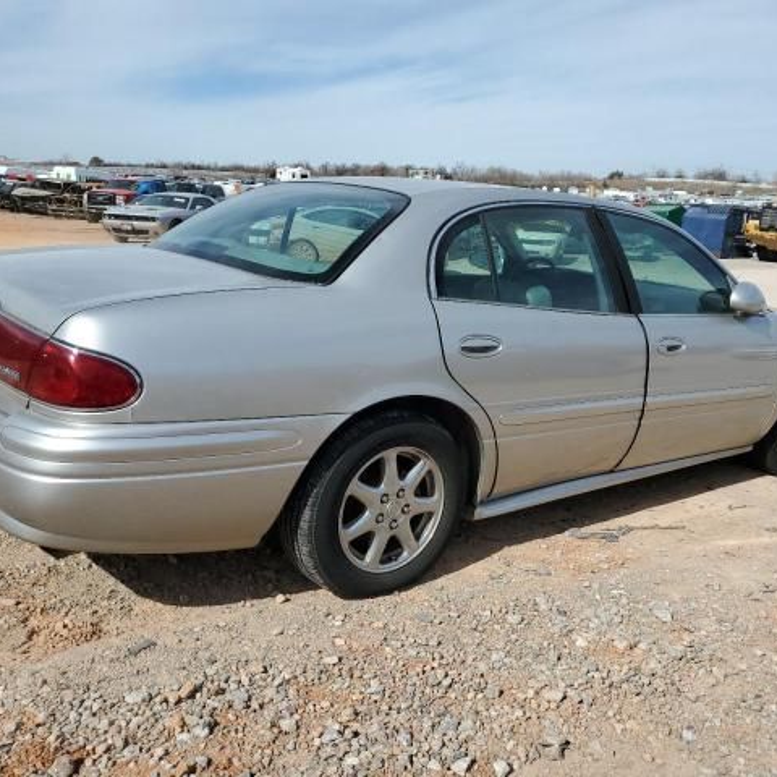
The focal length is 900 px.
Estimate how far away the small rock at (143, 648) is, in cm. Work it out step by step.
Edge pixels: (125, 656), (155, 641)
Physical size ≈ 10.9 cm
Size in the image = √((155 - 125)² + (656 - 641)²) = 34 px
Distance = focal length × physical size / size in the image = 900 × 10.9 / 34 = 288.5 cm
